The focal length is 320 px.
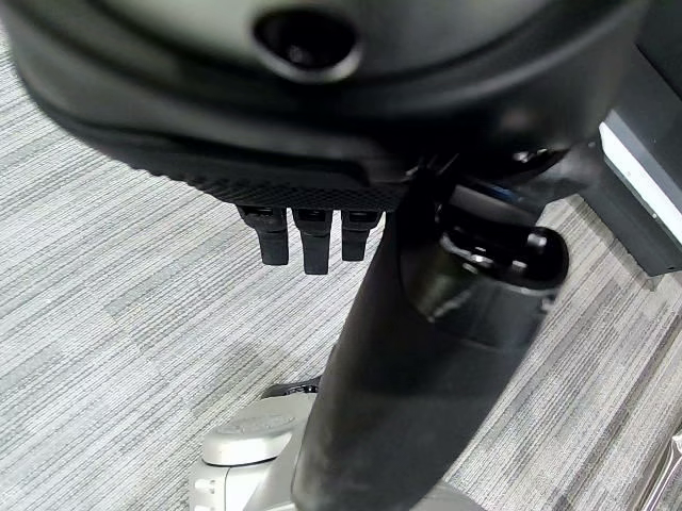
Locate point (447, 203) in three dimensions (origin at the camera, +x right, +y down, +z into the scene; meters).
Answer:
(0.019, -0.014, 0.068)

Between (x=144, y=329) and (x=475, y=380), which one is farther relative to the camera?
(x=144, y=329)

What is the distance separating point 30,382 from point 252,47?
27.68 inches

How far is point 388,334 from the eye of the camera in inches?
2.94

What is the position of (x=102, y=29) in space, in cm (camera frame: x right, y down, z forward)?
(-3.4, -3.2, 4.2)

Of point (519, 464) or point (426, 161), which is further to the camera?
point (519, 464)

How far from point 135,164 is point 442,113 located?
0.058 m

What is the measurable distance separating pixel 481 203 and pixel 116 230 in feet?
2.203

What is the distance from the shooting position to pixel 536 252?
0.219ft

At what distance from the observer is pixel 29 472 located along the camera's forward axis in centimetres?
47.5

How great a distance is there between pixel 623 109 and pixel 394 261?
892 mm

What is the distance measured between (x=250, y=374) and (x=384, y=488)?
0.527 m

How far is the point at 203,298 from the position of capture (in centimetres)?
57.4

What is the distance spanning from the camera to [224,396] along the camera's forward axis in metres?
0.551

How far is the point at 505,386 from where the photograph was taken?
2.95 inches

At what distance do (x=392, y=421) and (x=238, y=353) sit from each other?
544 millimetres

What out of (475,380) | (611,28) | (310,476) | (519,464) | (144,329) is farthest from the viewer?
(519,464)

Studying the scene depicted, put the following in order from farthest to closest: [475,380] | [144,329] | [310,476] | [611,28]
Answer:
[144,329]
[310,476]
[475,380]
[611,28]

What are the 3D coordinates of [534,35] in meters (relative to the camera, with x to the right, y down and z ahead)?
(0.024, -0.031, 0.043)

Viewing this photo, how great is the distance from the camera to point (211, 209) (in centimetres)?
60.5

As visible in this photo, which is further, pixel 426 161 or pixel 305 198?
pixel 305 198

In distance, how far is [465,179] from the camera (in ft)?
0.215

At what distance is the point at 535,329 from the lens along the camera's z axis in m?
0.066
